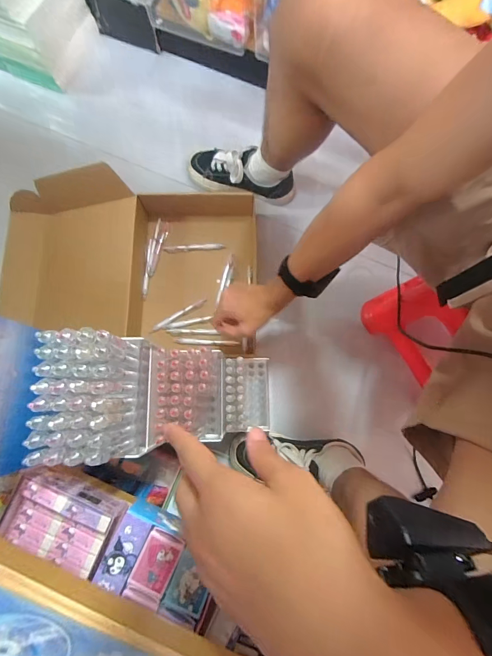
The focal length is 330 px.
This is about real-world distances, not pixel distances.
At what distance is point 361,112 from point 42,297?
0.77m

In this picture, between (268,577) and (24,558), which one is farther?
(24,558)

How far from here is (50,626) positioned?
0.645 ft

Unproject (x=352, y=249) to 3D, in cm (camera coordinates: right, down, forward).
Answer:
(13.3, -9.8, 42.1)

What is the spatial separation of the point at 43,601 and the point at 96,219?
0.73 m

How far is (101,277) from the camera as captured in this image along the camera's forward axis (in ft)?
2.72

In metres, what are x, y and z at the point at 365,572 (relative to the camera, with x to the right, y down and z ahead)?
(0.050, 0.103, 0.142)

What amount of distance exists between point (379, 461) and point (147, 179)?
33.10 inches

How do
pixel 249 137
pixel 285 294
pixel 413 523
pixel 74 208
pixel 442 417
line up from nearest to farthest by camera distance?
pixel 413 523 → pixel 442 417 → pixel 285 294 → pixel 74 208 → pixel 249 137

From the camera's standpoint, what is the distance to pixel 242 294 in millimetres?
547

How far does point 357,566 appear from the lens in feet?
0.47

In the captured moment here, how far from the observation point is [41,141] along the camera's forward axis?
829 mm

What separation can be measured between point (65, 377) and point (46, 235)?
1.951 feet

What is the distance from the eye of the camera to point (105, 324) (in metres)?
0.85

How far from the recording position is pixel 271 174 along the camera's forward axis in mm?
688

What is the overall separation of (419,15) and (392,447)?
0.69 m

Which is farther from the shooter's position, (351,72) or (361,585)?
(351,72)

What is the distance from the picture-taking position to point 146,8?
76.7 centimetres

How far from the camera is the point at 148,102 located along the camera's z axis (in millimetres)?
854

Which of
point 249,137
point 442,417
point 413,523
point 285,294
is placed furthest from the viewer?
point 249,137

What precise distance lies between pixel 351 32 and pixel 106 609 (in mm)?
496

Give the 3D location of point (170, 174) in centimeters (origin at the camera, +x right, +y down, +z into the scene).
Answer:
(-18.6, -37.8, 82.6)

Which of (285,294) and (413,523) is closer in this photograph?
(413,523)
